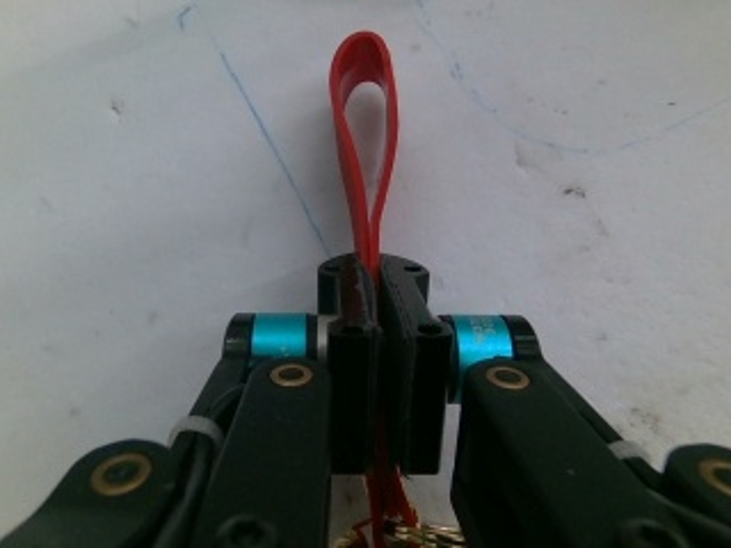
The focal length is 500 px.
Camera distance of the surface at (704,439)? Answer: about 11.0 centimetres
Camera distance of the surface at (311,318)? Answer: about 8.5 centimetres
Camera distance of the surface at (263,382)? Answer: about 6.9 centimetres
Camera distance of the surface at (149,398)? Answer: about 10.8 centimetres
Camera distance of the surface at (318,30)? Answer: about 13.7 centimetres
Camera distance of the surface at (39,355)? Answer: about 11.1 centimetres
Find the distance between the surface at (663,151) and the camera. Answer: about 12.9 centimetres
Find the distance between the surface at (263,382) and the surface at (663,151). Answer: about 11.5 centimetres
